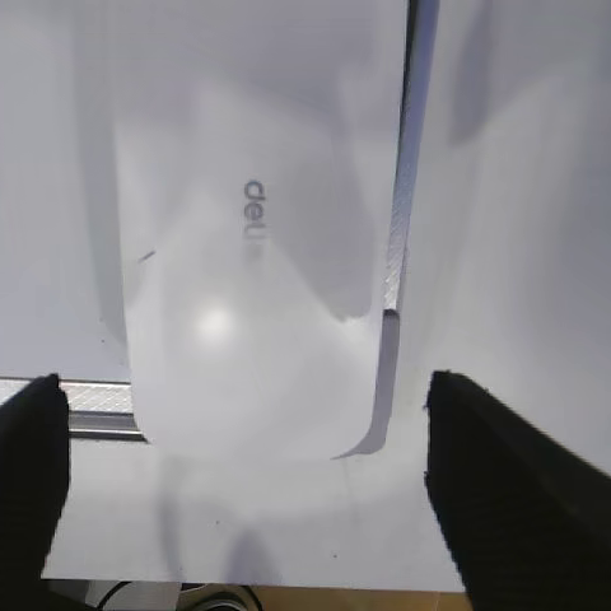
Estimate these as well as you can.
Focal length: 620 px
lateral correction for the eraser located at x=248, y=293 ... 0.2 cm right
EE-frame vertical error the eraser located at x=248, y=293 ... 0.3 cm up
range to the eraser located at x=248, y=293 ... 16.2 cm
